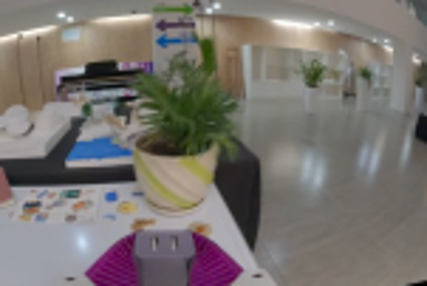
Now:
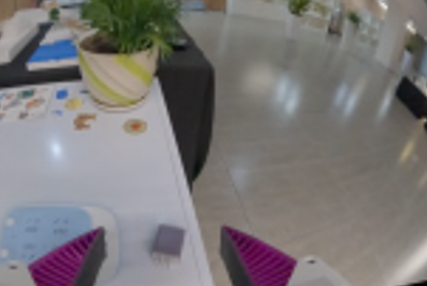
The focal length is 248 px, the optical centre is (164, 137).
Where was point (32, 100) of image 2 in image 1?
[78, 202]
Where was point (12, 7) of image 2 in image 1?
[41, 97]
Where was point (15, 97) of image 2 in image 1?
[58, 197]
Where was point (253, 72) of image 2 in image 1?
[281, 154]
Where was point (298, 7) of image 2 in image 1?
[313, 78]
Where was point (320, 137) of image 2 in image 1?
[355, 204]
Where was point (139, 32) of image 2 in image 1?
[202, 132]
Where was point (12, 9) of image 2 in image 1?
[41, 100]
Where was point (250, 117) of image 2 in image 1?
[285, 200]
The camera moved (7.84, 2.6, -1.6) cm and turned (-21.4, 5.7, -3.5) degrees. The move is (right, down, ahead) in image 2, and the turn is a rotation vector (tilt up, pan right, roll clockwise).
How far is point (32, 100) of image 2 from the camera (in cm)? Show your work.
Match in image 1: (78, 202)
Lens distortion: too large to triangulate
Depth: about 59.4 cm
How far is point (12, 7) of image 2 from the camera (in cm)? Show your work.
Match in image 1: (41, 97)
Lens distortion: too large to triangulate
Depth: about 417.5 cm
